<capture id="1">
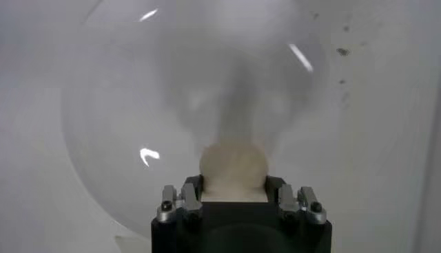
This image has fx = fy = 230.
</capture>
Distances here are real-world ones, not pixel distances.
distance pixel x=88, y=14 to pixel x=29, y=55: 81 millimeters
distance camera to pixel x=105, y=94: 260 millimeters
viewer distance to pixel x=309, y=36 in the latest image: 284 millimeters
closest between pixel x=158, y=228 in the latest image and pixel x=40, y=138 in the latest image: Pixel x=158, y=228 in the latest image
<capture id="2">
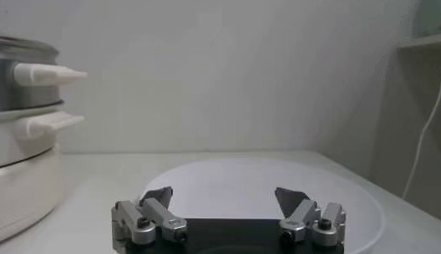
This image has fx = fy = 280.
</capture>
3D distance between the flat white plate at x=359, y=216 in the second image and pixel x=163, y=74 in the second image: 515 millimeters
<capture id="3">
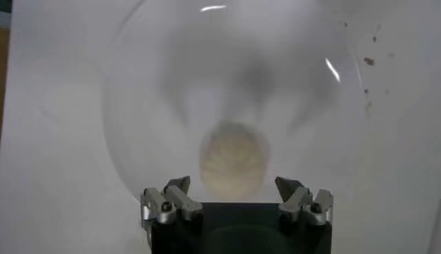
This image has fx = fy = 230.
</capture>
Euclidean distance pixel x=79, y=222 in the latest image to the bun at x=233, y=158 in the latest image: 220 millimeters
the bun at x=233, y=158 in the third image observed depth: 307 millimeters
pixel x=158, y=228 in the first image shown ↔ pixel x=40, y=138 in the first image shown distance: 222 millimeters
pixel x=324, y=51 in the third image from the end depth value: 292 millimeters
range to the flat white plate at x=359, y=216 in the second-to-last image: 360 millimeters
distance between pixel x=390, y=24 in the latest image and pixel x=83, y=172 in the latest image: 452 millimeters
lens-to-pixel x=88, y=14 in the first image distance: 259 millimeters
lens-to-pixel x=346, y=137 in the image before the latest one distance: 793 millimeters
